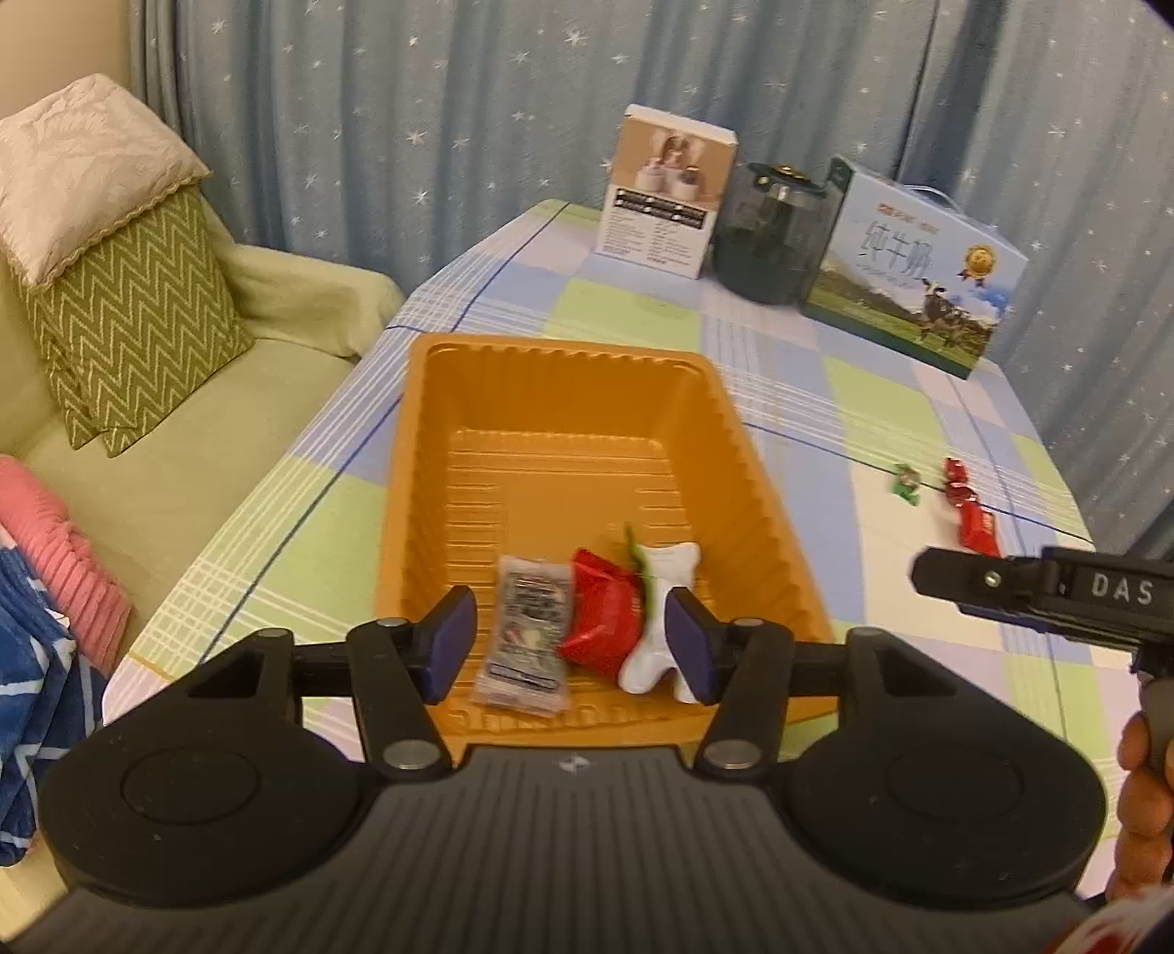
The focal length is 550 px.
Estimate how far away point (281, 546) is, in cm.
29.6
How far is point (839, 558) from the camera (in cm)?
36.4
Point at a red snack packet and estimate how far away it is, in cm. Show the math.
Pixel: (605, 630)
Endpoints: (574, 611), (641, 622)
Size in the image = √((641 − 574)² + (622 − 611)²) = 68 px
Real size ≈ 3.5 cm
Distance = focal length × real size / size in the image = 550 × 3.5 / 68 = 28.3 cm
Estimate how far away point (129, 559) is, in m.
0.580
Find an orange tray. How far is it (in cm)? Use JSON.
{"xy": [527, 445], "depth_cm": 38.9}
